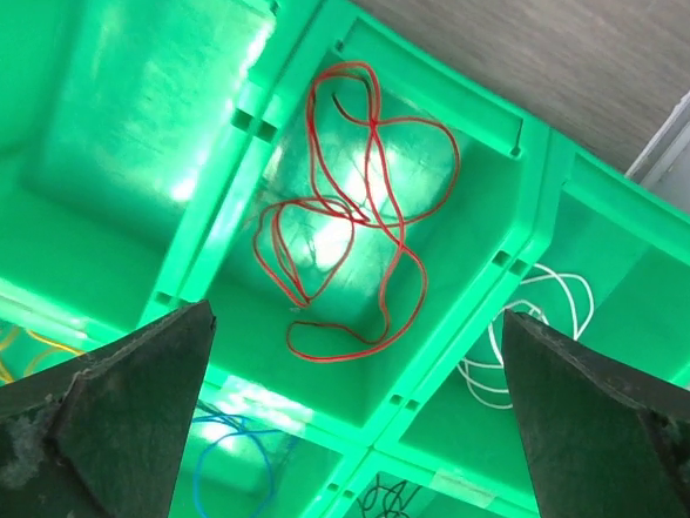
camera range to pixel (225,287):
0.31m
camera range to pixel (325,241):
0.30m
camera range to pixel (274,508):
0.34m
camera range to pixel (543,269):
0.31m
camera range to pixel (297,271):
0.31m
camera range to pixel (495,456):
0.30m
